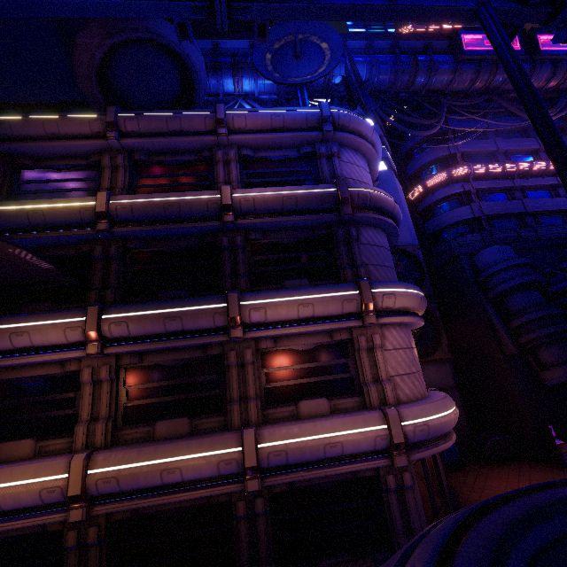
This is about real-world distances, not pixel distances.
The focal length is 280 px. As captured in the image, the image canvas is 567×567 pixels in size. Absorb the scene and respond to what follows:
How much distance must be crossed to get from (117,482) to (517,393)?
67.2ft

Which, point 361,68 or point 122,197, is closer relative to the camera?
point 122,197

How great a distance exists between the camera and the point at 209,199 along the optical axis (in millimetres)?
11672

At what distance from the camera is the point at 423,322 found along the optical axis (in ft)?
41.3

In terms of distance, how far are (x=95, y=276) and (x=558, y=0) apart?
549 inches

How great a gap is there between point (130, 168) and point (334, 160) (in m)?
9.67

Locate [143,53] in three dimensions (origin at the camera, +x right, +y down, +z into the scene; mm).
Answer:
(-6310, -10396, 12820)

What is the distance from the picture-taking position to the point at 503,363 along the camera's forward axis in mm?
17469

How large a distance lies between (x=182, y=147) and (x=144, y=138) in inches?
62.7

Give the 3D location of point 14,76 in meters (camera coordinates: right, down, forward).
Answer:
(-15.03, -11.57, 15.85)

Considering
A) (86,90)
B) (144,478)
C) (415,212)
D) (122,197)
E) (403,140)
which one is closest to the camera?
(144,478)

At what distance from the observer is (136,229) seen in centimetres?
1138

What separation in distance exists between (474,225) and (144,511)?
104 feet

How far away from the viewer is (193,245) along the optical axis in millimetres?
12242

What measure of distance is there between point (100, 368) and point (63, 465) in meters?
2.91

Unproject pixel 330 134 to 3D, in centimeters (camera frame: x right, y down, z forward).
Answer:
(225, -721, 1369)

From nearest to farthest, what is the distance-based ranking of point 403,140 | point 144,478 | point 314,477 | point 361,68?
point 144,478, point 314,477, point 361,68, point 403,140

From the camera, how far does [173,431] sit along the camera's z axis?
9688 millimetres

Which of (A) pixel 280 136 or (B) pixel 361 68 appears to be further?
(B) pixel 361 68

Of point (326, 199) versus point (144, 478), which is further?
point (326, 199)

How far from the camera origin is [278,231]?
41.8 ft

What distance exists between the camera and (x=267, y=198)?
11922 millimetres

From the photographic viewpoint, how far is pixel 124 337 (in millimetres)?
10031
